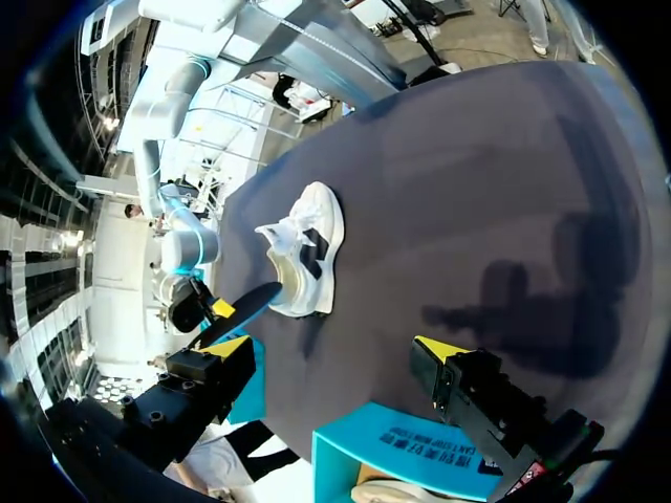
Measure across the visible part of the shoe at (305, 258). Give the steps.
Real size: about 22.7 cm
Endpoints: (294, 202), (316, 311)
Apparent size = sqrt((316 - 294)^2 + (311 - 202)^2) = 111 px
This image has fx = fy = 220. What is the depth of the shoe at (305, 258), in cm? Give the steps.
Depth = focal length * real size / apparent size = 220 * 22.7 / 111 = 45.0 cm
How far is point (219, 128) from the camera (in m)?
3.100
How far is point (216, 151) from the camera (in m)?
4.092
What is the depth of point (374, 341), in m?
0.368
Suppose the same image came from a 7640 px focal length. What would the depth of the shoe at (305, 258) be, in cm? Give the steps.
Depth = focal length * real size / apparent size = 7640 * 22.7 / 111 = 1562.4 cm
